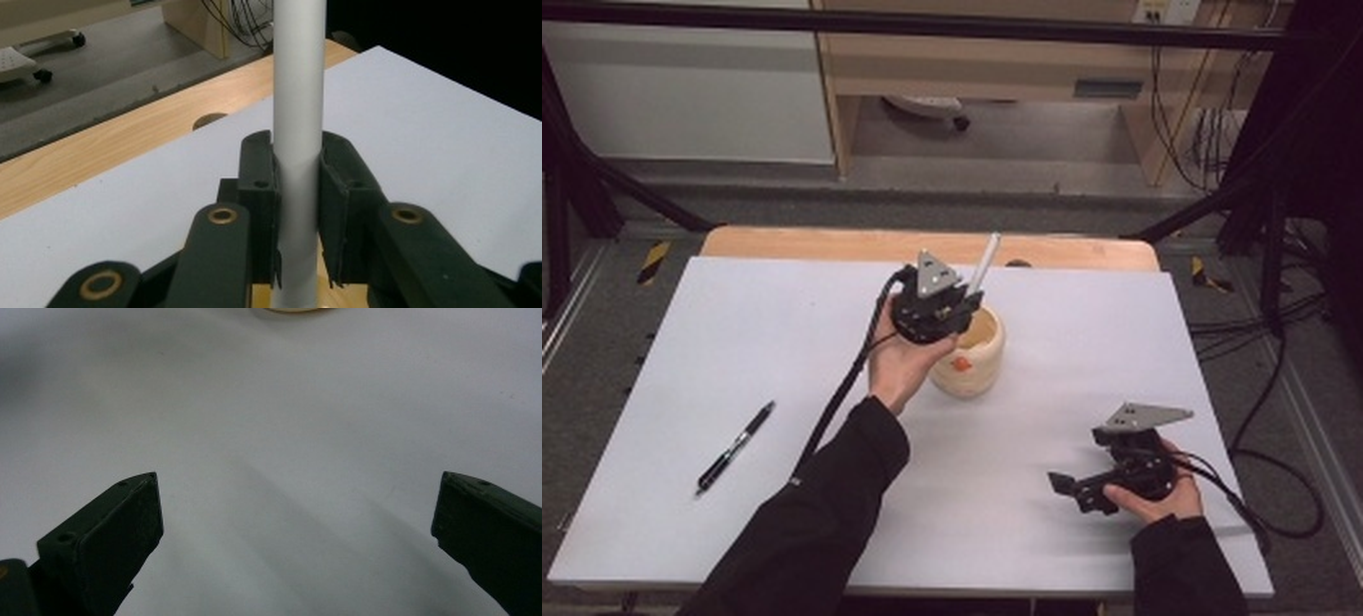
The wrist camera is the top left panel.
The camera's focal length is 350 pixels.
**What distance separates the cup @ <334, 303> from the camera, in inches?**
Approximately 8.6 in.

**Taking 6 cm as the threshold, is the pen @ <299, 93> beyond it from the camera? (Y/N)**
Y

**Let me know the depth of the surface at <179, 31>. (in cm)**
191.1 cm.

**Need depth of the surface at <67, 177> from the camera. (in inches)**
Roughly 12.8 in.

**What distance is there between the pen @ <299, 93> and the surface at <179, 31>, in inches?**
About 79.2 in.

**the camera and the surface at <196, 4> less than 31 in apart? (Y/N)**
N

